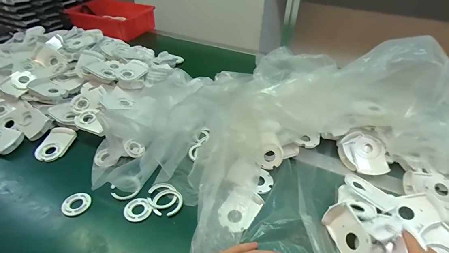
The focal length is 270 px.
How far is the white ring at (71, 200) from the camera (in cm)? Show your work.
Edges: (61, 211), (90, 196)
Actual size ≈ 5.6 cm
Size in pixels = √((90 − 61)² + (211 − 196)²) = 33 px
Depth = focal length × actual size ÷ size in pixels = 270 × 5.6 ÷ 33 = 45.8 cm
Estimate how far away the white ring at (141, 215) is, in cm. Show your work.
Edges: (123, 210), (152, 210)
Actual size ≈ 4.8 cm
Size in pixels = 152 − 123 = 29 px
Depth = focal length × actual size ÷ size in pixels = 270 × 4.8 ÷ 29 = 44.7 cm
